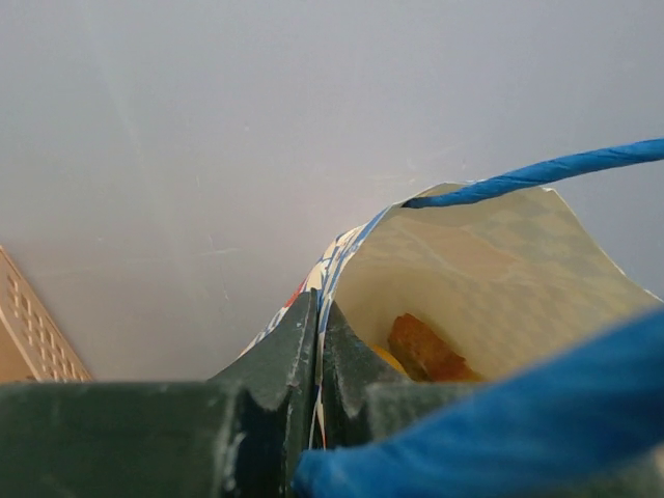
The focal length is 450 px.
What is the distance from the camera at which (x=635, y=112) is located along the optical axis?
329 mm

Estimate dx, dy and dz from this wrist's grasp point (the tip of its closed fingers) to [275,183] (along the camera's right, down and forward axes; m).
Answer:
(-0.039, -0.071, 0.200)

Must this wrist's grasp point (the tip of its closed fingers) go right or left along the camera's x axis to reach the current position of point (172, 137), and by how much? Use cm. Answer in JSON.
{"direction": "left", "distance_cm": 11.1}

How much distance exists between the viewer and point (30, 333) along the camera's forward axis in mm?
338

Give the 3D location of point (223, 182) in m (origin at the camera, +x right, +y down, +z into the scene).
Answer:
(-0.084, -0.052, 0.346)

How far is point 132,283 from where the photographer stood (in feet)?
1.30

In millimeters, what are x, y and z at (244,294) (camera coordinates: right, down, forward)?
(-81, 42, 411)

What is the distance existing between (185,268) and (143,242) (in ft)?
0.14

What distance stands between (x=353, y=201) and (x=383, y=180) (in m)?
0.03

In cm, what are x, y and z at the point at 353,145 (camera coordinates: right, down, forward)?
(1.6, -7.7, 33.5)

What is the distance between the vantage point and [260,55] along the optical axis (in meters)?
0.30

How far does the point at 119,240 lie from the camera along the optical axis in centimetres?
37.1

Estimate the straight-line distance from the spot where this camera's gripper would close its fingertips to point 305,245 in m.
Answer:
0.24

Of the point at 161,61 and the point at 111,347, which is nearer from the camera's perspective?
the point at 161,61

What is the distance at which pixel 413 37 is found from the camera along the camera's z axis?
29.5 cm

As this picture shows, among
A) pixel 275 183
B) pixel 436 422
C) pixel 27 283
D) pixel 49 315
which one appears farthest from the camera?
pixel 49 315

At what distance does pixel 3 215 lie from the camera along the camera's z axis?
13.85 inches

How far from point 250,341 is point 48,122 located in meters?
0.26

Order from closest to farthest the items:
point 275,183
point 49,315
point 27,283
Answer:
point 275,183, point 27,283, point 49,315

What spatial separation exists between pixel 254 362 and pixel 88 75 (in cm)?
28.9

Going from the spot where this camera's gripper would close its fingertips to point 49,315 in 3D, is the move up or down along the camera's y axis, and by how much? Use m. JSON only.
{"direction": "down", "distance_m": 0.042}

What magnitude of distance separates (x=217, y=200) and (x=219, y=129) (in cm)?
5.9

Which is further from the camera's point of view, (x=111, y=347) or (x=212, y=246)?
(x=111, y=347)

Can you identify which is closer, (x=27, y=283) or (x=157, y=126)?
(x=157, y=126)

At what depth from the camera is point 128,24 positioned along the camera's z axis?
11.06 inches

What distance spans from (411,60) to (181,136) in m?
0.17

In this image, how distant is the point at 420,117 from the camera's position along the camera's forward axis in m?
0.33
